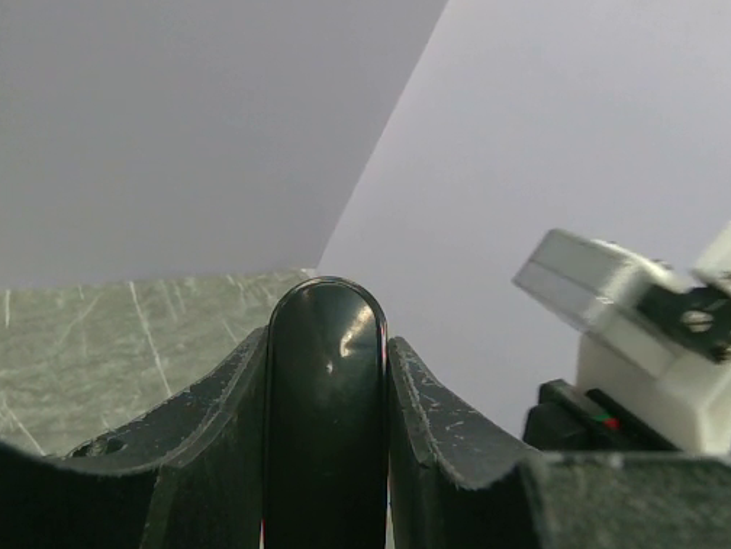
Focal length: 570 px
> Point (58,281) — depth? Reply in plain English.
About 66.9 cm.
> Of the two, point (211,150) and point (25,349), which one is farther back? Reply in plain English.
Point (211,150), by depth.
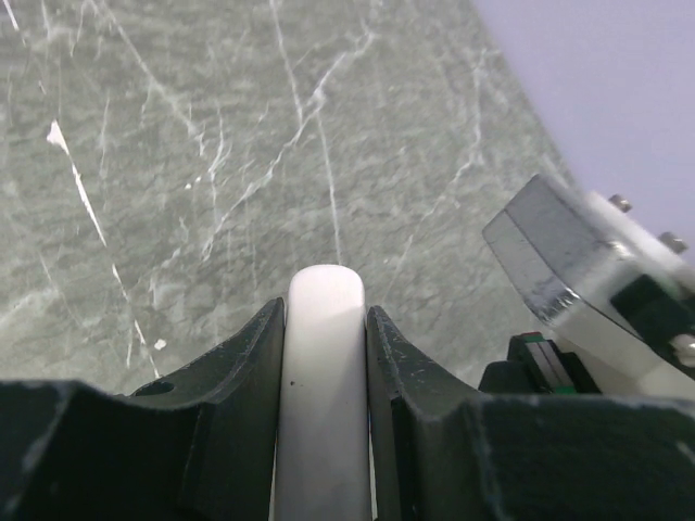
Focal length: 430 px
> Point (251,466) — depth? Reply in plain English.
About 8.1 cm.
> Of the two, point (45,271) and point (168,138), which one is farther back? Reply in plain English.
Point (168,138), by depth.
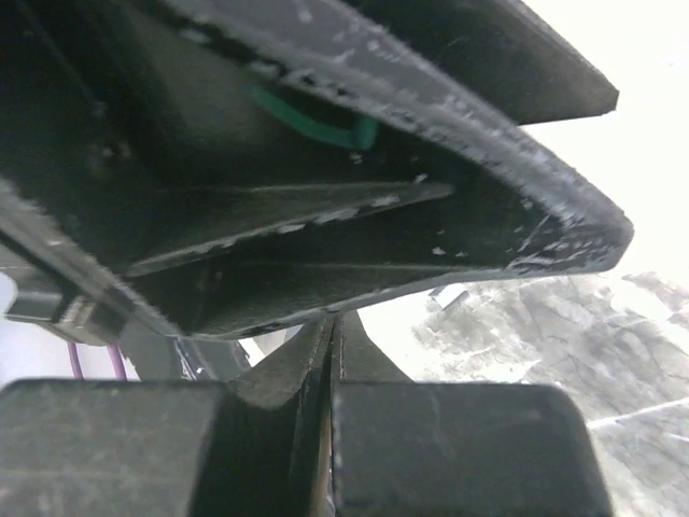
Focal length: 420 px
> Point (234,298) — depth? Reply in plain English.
About 8.0 cm.
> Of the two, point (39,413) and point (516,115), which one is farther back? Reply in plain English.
Point (516,115), by depth.
